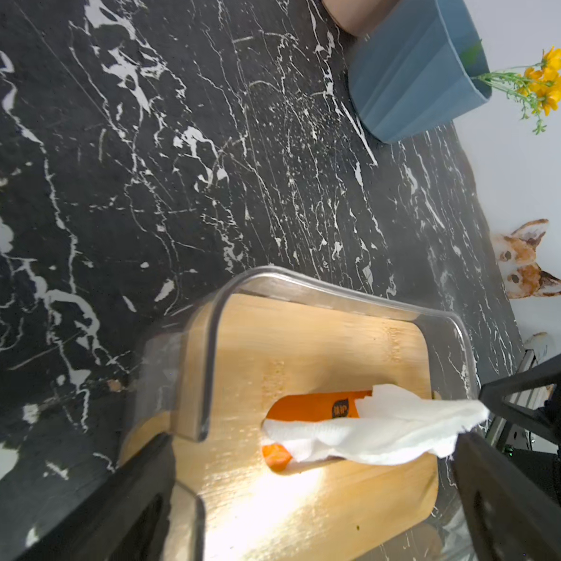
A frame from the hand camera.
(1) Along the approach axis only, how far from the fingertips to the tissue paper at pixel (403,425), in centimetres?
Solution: Around 3.5 centimetres
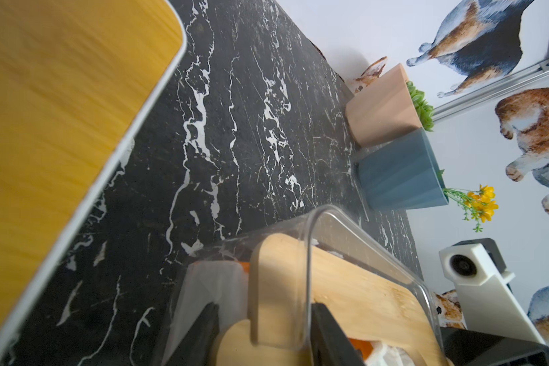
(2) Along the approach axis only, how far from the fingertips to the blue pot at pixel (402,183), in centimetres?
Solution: Around 28.3 centimetres
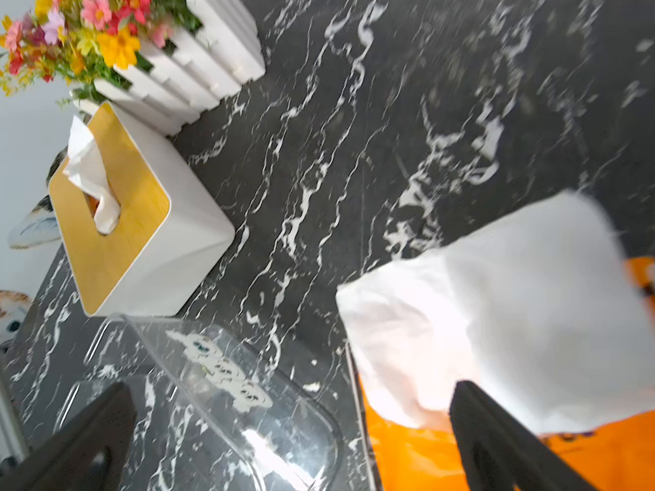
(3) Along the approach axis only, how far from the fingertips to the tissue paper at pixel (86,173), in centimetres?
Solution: Around 22.3 centimetres
